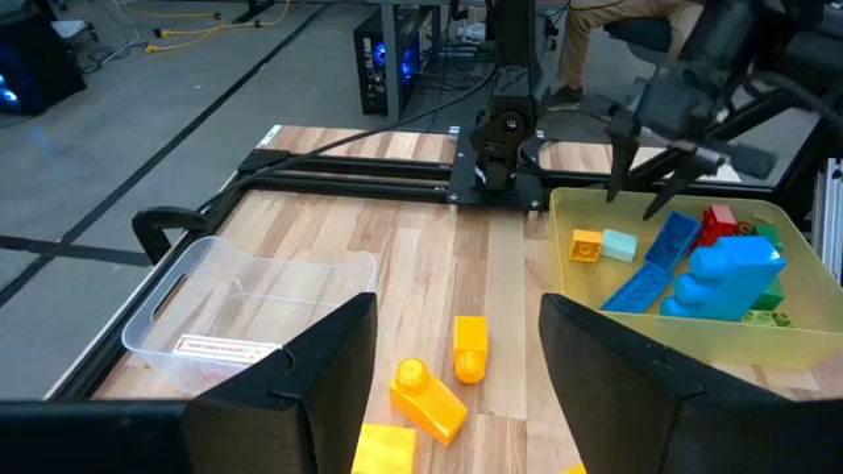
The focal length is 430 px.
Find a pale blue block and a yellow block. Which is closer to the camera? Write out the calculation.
Pale blue block: at (619, 242), depth ≈ 50.7 cm
Yellow block: at (423, 399), depth ≈ 35.0 cm
Comparison: 35.0 < 50.7
Closer to the camera: yellow block
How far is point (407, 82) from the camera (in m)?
2.287
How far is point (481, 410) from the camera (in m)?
0.381
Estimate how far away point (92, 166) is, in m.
2.171
